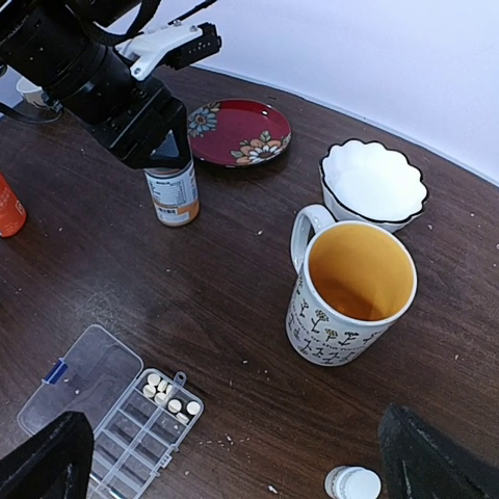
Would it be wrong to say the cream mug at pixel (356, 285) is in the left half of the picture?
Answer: yes
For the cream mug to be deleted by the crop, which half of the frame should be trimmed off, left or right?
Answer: right
